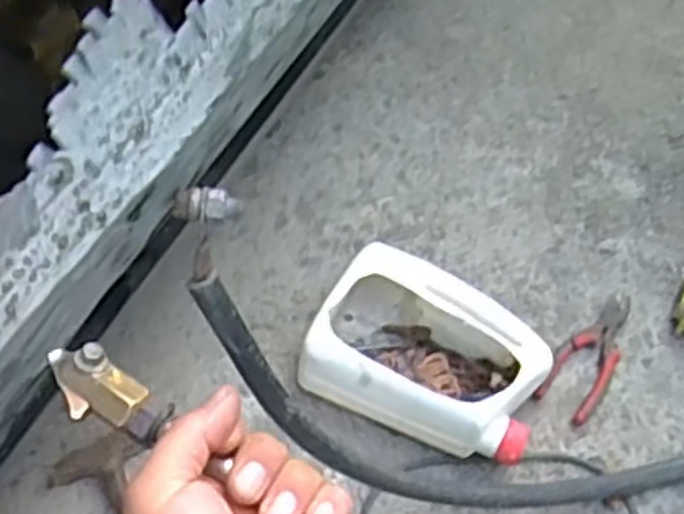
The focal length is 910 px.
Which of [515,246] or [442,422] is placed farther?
[515,246]

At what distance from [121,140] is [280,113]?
2.281 feet

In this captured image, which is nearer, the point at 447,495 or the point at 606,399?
the point at 447,495

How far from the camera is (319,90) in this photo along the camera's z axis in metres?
1.208

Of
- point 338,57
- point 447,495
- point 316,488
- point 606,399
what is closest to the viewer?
point 316,488

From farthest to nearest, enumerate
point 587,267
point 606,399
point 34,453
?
point 587,267 > point 606,399 > point 34,453

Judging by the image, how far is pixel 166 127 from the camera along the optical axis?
52.0 cm

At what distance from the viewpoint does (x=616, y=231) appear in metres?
1.091

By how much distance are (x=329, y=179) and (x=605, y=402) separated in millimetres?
418

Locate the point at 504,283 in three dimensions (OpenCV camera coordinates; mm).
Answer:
(185, 31, 1033)

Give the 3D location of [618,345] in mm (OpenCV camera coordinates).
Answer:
(299, 96, 981)

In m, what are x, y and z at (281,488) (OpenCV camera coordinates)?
(-0.026, 0.102, 0.398)

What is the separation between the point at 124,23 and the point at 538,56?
928 mm

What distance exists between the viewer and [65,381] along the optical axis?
0.422m

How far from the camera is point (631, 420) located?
93.3cm

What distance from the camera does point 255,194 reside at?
1.073 m

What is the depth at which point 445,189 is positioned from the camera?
3.668ft

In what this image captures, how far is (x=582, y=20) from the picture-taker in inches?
52.93

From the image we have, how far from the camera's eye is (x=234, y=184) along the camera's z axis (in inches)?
42.84

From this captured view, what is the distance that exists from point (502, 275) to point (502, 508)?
29.4cm

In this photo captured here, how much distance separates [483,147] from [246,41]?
643mm

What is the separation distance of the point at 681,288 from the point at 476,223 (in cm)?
24.4

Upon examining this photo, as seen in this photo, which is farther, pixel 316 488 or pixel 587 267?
pixel 587 267
